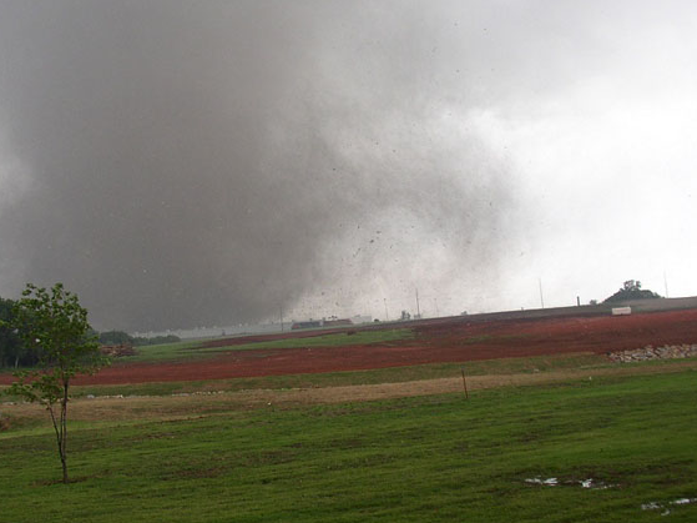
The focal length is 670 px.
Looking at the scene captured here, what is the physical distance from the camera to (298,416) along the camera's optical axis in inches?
1274

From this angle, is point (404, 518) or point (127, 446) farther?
point (127, 446)

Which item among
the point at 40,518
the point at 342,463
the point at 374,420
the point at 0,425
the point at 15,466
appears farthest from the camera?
the point at 0,425

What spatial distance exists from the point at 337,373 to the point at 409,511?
46256 millimetres

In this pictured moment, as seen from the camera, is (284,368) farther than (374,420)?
Yes

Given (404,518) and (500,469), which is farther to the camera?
(500,469)

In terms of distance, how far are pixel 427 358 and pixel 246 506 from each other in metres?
52.3

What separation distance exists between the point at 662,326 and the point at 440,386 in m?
36.1

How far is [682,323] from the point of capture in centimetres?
6961

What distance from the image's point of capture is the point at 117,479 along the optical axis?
19.1 metres

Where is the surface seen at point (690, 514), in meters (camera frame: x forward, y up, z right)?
(10.47, -3.89, 5.21)

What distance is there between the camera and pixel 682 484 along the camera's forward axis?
12405 millimetres

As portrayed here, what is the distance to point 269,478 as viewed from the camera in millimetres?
17233

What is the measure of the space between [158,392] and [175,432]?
29.1m

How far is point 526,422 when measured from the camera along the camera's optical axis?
2283 centimetres

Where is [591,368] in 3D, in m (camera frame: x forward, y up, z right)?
(46.98, -7.45, 16.61)

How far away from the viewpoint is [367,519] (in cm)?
1206

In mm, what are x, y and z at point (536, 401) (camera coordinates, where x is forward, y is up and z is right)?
(28907, -5995, 7974)

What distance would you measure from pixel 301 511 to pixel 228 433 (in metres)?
15.3

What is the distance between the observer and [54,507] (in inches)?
604

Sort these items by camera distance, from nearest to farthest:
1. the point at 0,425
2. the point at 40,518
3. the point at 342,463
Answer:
the point at 40,518 → the point at 342,463 → the point at 0,425

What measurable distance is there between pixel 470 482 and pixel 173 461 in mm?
11084

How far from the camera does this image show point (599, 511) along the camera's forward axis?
11.2 meters
